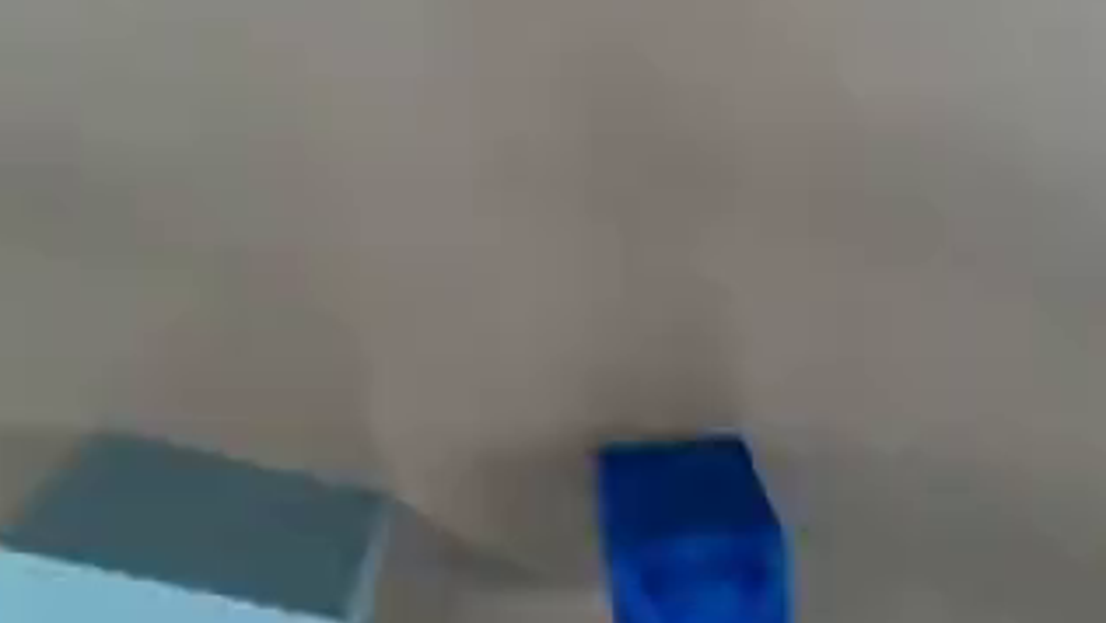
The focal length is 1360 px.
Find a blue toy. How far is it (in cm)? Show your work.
Pixel: (691, 526)
Edge pixels: (610, 585), (784, 568)
Apparent size = sqrt((784 - 610)^2 + (585 - 568)^2) = 175 px
Physical size ≈ 4.5 cm
Distance = focal length * physical size / apparent size = 1360 * 4.5 / 175 = 35.0 cm
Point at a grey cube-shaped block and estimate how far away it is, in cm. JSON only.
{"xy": [190, 575], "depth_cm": 33.6}
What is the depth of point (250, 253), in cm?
39.0
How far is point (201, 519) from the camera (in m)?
0.364
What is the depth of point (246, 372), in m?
0.399
